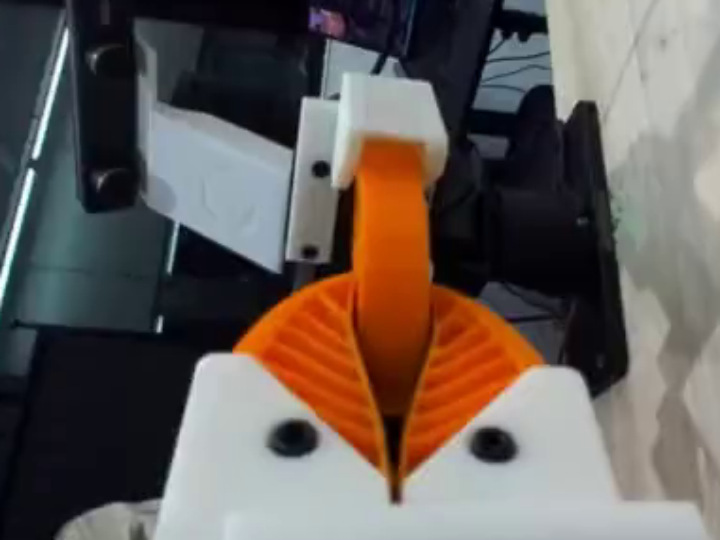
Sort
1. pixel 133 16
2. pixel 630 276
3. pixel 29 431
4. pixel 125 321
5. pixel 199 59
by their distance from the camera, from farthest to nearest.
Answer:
pixel 199 59
pixel 125 321
pixel 29 431
pixel 630 276
pixel 133 16

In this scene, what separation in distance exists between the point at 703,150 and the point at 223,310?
107.13 inches

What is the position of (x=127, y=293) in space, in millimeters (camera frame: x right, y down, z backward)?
(-961, 97, -2894)

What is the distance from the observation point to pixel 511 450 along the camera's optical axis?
12.9 centimetres

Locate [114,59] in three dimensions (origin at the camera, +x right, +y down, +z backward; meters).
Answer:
(-0.113, -0.098, -0.319)

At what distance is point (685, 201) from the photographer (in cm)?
34.6

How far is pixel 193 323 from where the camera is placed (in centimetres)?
291.5

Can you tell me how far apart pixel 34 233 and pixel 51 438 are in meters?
1.380

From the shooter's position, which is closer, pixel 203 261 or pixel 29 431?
pixel 29 431

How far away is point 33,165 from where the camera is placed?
115.39 inches

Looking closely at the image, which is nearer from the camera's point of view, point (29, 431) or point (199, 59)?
point (29, 431)

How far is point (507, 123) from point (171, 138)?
2.299 m

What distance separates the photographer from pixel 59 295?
2.840m

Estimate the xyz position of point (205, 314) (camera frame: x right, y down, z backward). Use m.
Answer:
(-0.649, 0.185, -2.928)

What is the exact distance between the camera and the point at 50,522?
1689mm

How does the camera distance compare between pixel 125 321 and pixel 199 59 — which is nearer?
pixel 125 321

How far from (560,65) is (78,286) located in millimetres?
2665

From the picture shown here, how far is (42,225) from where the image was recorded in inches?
114.33

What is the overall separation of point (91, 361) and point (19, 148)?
1500mm

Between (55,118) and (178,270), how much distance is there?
87.1 cm

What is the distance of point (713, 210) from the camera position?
0.320 meters

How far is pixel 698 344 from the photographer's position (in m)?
0.323

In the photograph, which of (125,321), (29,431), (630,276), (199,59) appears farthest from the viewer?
(199,59)
